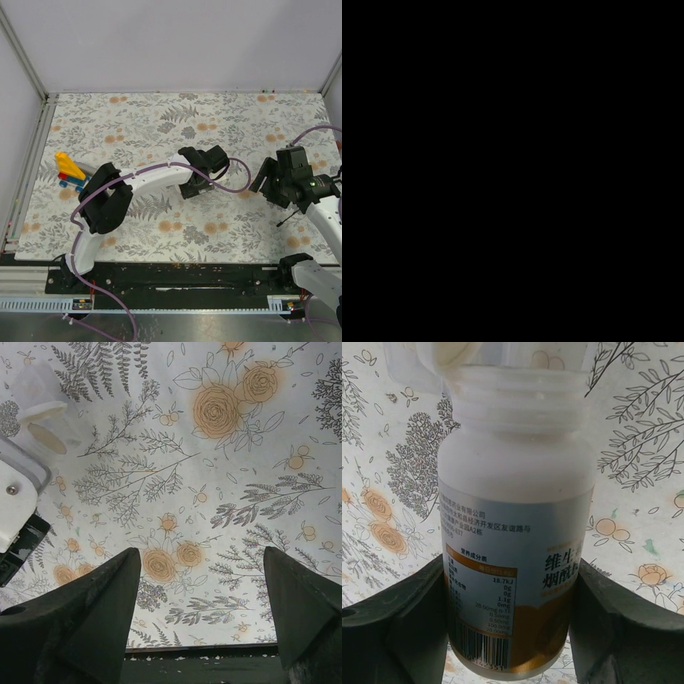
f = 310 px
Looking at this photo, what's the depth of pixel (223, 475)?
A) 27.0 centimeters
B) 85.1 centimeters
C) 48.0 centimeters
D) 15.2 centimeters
A
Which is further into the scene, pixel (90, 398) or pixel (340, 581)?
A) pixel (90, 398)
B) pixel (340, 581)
A
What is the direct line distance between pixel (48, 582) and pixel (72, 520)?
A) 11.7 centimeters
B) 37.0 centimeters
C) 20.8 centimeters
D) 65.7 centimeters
A
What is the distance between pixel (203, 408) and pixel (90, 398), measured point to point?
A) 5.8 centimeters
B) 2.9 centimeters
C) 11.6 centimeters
C
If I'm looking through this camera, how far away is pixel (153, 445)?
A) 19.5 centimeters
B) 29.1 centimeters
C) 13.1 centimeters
B
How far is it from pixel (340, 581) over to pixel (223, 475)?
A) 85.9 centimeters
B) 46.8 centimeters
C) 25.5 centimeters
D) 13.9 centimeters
D
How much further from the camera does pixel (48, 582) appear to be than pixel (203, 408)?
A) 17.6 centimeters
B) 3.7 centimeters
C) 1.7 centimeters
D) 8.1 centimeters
A
